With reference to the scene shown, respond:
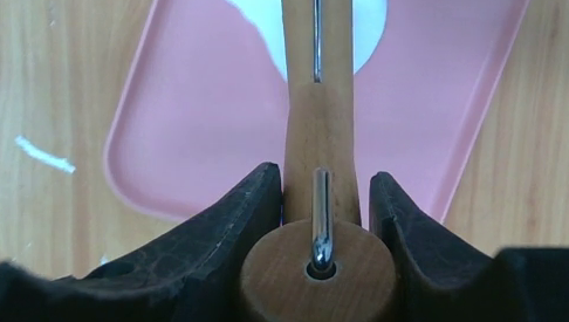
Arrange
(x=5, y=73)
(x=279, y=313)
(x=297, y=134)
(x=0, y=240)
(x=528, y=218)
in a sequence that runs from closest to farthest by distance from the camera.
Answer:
1. (x=279, y=313)
2. (x=297, y=134)
3. (x=5, y=73)
4. (x=0, y=240)
5. (x=528, y=218)

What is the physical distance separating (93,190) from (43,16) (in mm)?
99

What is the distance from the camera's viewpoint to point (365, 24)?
0.30 metres

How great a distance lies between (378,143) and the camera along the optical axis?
1.083 feet

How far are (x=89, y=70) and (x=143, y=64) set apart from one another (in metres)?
0.03

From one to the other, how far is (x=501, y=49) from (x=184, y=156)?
0.22 metres

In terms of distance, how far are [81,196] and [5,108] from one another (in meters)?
0.06

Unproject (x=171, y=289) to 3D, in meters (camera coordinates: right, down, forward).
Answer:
(-0.014, 0.017, 0.070)

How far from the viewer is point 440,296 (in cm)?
5.6

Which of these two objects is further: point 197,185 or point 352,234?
point 197,185

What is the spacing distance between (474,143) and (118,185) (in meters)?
0.24

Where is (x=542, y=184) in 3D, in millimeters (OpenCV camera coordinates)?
(199, 19, 368)

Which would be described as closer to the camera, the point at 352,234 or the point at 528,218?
the point at 352,234

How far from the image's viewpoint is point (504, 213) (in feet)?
1.21

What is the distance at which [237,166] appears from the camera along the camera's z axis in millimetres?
316

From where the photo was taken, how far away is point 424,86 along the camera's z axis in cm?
32.5

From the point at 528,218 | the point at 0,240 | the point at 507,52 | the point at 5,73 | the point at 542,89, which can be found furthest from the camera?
the point at 528,218

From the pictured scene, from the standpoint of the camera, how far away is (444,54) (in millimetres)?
322

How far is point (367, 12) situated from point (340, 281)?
247 millimetres

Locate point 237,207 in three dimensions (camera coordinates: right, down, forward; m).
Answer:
(-0.010, 0.010, 0.110)

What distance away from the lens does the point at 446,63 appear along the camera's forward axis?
324mm

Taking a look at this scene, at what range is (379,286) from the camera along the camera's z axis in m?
0.08
